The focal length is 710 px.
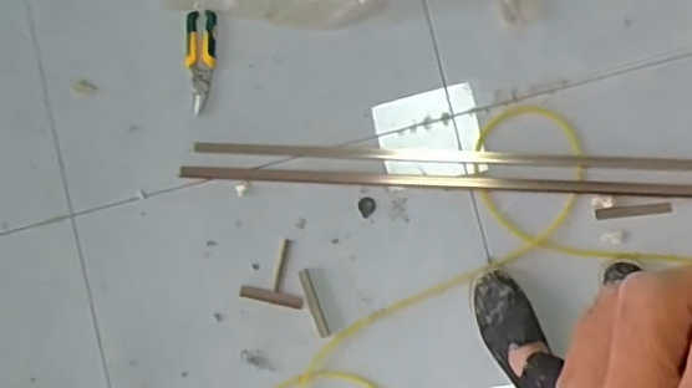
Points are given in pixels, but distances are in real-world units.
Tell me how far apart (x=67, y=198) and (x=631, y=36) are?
1.098 metres

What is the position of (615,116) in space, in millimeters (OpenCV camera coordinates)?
(483, -139, 1274)

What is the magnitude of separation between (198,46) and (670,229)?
92.9 centimetres

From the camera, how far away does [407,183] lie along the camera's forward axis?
1.339m

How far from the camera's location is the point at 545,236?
128.1 centimetres

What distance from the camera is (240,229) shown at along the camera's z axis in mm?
1359

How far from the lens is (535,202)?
1.288 m

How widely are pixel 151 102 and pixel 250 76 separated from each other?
0.655 feet

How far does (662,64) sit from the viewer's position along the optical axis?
4.130 ft

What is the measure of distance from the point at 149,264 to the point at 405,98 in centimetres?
57.5

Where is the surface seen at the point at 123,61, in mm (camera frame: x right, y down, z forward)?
(-434, -259, 1387)

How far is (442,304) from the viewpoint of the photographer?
1.309 metres

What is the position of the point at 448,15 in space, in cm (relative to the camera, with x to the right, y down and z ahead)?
(18.9, -32.9, 131.0)

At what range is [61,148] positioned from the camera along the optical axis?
53.64 inches

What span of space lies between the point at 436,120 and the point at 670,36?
0.434 m

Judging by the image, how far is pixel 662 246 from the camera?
1249 mm

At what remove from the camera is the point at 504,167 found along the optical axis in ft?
4.293

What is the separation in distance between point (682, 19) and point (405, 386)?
2.714 ft
